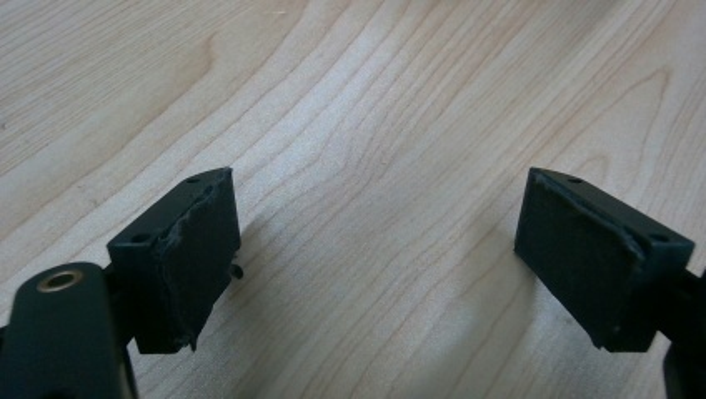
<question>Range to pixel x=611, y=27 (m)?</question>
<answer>0.14</answer>
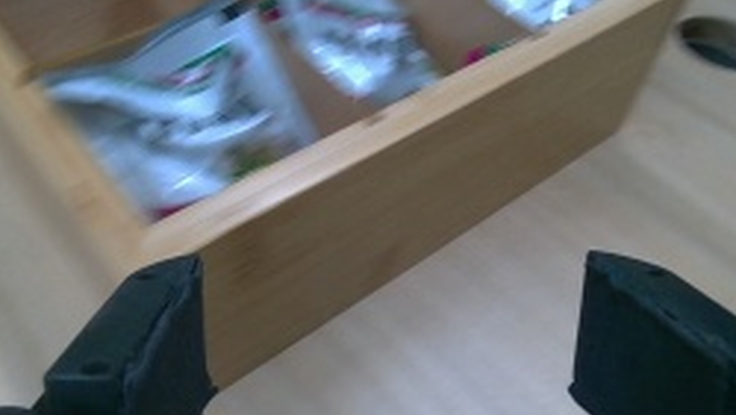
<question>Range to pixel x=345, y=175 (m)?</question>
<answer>0.17</answer>
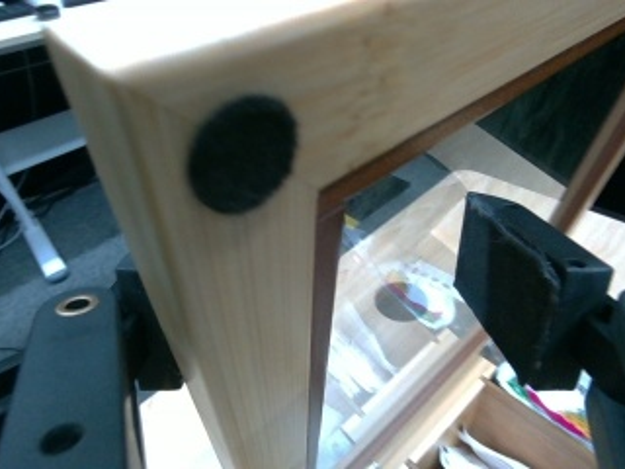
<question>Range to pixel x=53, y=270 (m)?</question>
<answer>1.43</answer>
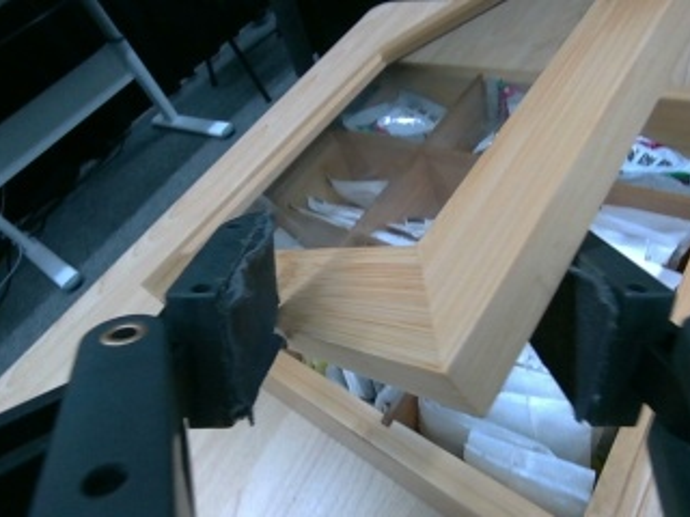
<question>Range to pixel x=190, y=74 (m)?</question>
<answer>2.25</answer>
